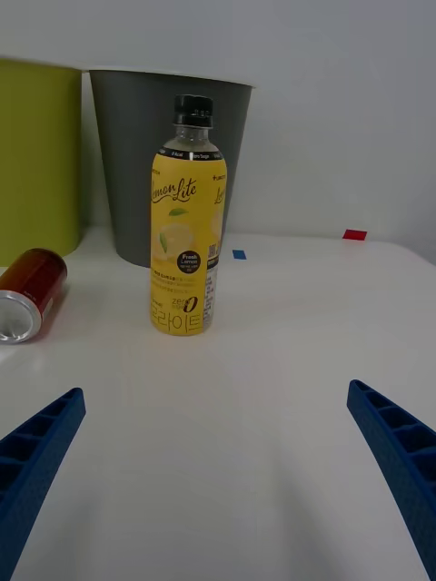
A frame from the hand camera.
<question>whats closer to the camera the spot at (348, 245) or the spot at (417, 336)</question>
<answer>spot at (417, 336)</answer>
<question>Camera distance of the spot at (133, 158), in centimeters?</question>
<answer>40.3</answer>
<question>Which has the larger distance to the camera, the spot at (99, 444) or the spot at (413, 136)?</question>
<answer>spot at (413, 136)</answer>
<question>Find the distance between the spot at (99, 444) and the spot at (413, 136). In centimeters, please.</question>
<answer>64.8</answer>
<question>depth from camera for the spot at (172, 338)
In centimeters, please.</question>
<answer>34.5</answer>
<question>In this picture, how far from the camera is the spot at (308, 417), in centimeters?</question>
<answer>27.1</answer>
